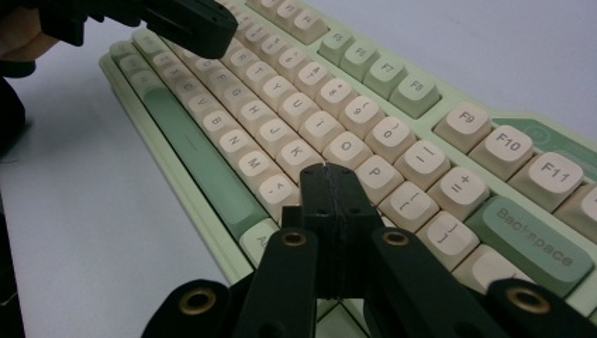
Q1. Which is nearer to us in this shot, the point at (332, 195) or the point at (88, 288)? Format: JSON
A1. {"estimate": "point at (332, 195)"}

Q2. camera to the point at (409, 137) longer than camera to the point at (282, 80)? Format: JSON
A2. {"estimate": false}

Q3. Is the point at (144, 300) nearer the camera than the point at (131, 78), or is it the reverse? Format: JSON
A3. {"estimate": "point at (144, 300)"}

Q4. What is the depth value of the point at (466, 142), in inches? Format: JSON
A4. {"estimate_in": 5.2}

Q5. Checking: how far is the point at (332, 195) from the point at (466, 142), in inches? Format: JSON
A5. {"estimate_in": 3.4}

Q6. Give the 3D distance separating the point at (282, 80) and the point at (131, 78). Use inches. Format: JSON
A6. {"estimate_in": 4.2}

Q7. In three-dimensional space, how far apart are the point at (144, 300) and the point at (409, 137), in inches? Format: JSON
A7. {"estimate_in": 5.8}

